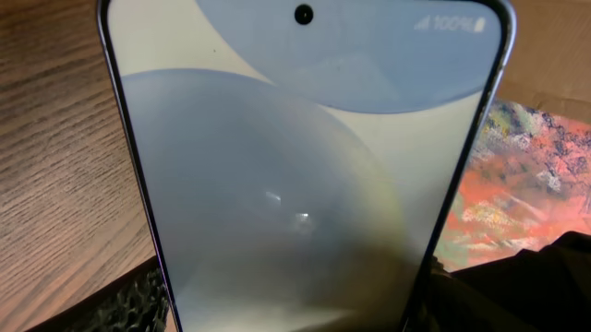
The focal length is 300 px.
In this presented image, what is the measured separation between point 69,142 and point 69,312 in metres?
0.10

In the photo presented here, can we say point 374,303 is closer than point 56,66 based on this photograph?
Yes

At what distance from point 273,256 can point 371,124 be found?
0.139ft

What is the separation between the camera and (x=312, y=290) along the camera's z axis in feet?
0.28

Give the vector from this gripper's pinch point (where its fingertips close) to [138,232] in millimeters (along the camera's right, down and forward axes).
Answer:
(-101, 9, 97)

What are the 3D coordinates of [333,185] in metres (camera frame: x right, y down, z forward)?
(0.009, 0.004, 0.069)

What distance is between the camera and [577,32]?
1.839ft

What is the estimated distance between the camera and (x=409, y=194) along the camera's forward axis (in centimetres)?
7.0

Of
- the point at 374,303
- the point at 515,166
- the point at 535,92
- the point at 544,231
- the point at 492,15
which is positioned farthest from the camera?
the point at 544,231

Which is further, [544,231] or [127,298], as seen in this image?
[544,231]

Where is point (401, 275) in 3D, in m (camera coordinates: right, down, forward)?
(0.028, 0.029, 0.081)

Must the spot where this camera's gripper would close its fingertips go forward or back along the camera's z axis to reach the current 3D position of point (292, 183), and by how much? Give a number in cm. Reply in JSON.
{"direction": "back", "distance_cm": 2.6}

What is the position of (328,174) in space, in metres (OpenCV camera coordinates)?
(0.007, 0.002, 0.068)

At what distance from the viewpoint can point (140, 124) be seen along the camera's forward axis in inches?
2.53

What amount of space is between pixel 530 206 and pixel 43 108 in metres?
1.06

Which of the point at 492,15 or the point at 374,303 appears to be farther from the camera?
the point at 374,303

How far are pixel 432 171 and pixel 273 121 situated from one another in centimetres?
3.7

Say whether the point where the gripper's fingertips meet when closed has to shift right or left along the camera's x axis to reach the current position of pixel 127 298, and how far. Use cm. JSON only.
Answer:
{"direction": "left", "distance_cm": 3.9}

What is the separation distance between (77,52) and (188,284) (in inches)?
4.28

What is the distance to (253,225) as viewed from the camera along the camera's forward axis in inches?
2.94

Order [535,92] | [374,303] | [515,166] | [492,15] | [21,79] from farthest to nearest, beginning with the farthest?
1. [515,166]
2. [535,92]
3. [21,79]
4. [374,303]
5. [492,15]

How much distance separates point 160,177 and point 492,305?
0.261 ft

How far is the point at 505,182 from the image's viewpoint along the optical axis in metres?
0.84

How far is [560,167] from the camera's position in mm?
726

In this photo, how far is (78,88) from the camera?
129 mm

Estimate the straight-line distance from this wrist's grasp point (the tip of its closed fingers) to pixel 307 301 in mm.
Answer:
11

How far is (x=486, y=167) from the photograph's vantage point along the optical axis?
844 mm
